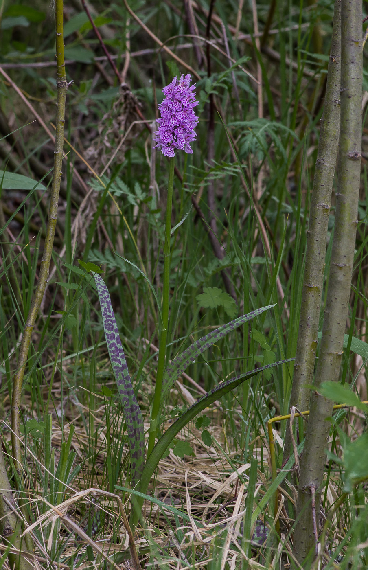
The depth of the green orchid stem located at <165, 316> is 54.3 cm.
The camera is separated from the green strap-shaped leaf located at <122, 382> by 54.0 cm.
In this image, the depth of the orchid plant located at <165, 378> is roughly 55.7 cm.
The point at <332, 127> is at a depth of 53.3 cm.
Of the point at <71, 415> and the point at <180, 98>, the one sitting further away is the point at <71, 415>.
Looking through the camera, the point at <223, 461> is about 64.9 cm away.
